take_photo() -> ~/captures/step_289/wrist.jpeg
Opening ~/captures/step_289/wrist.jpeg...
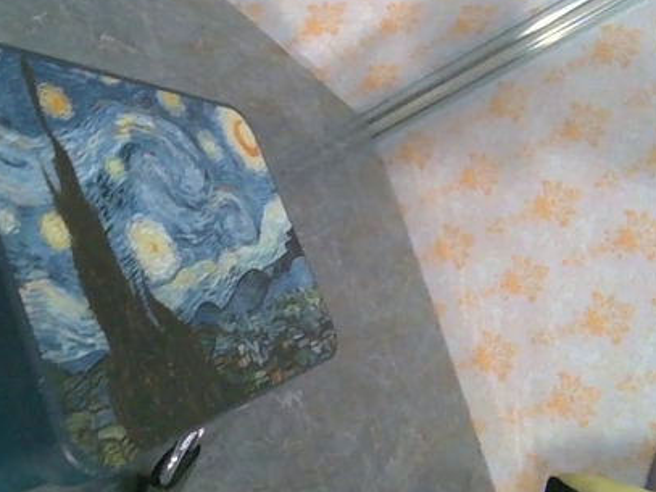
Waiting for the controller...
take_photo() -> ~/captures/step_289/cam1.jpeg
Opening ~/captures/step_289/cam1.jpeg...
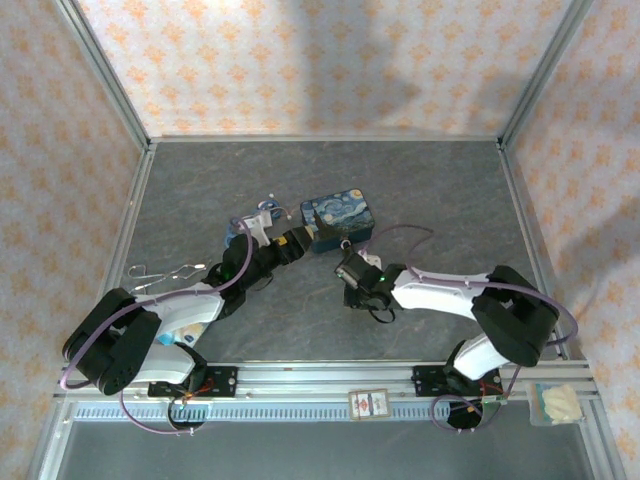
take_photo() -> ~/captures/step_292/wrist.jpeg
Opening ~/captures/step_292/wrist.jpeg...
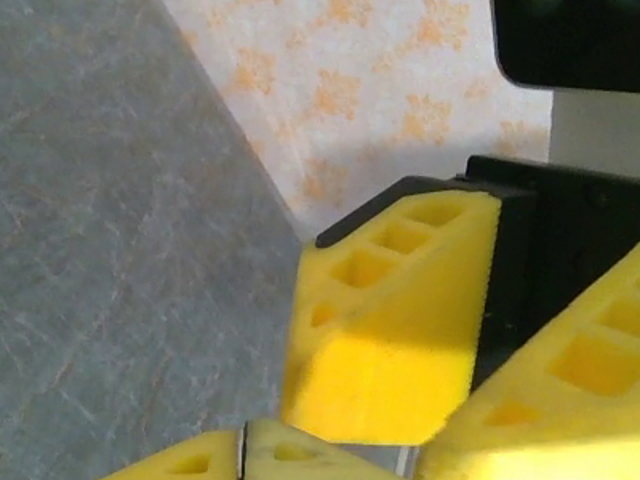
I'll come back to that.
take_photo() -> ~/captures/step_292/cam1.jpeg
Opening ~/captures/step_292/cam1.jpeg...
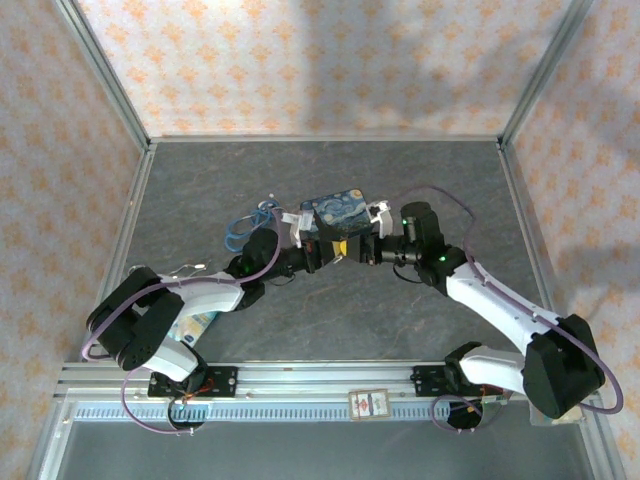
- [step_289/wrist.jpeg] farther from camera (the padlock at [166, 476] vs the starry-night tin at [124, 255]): padlock
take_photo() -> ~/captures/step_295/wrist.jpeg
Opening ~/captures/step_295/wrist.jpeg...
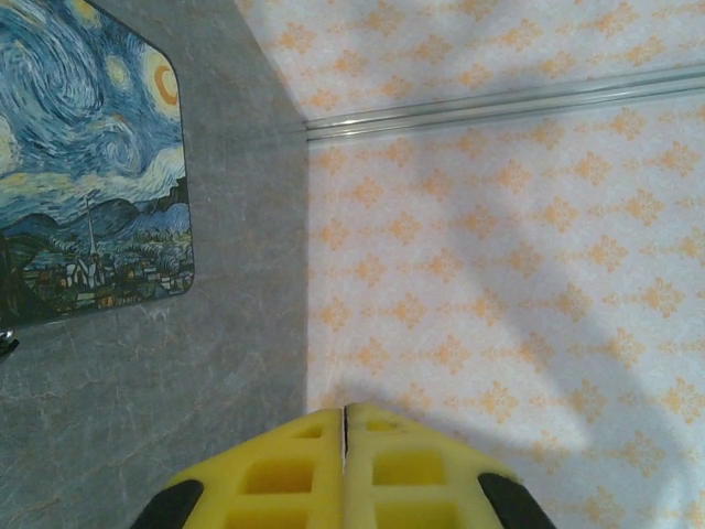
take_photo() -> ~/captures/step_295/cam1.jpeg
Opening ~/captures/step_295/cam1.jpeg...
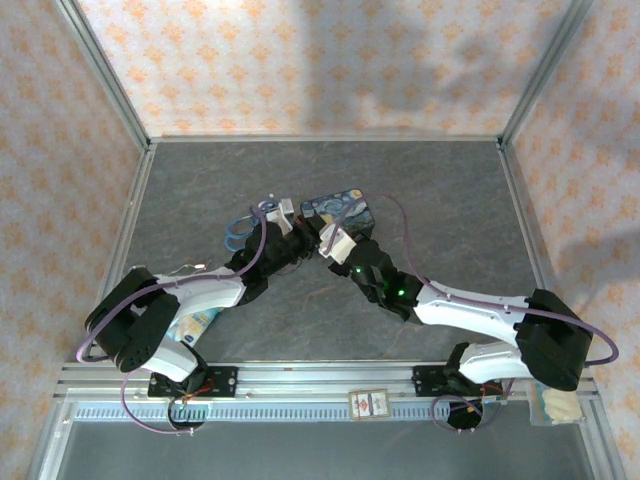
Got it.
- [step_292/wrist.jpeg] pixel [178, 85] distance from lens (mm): 568
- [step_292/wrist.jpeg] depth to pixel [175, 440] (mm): 334
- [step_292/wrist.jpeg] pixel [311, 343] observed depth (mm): 104
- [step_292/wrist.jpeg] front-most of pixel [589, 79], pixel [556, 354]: pixel [556, 354]
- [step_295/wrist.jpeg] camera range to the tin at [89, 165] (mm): 170
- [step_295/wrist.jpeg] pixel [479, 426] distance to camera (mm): 640
